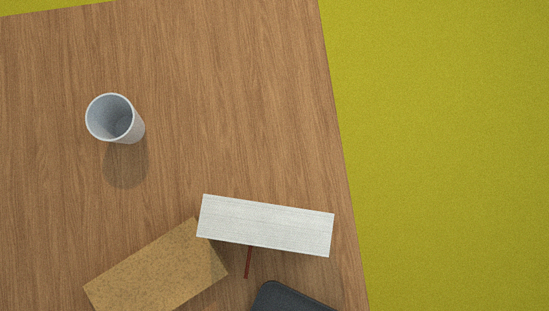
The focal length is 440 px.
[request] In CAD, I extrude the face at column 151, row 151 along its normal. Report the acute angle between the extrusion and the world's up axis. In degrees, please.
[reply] 0 degrees
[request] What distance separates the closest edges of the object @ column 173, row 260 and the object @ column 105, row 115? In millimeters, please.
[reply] 157 mm
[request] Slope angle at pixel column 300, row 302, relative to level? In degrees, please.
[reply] 0 degrees
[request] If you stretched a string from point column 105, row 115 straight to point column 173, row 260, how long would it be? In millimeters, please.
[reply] 258 mm
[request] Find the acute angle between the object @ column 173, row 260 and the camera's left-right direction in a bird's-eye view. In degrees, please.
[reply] 32 degrees
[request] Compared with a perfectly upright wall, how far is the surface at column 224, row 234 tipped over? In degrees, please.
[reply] 90 degrees
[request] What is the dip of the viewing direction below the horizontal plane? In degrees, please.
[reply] 82 degrees
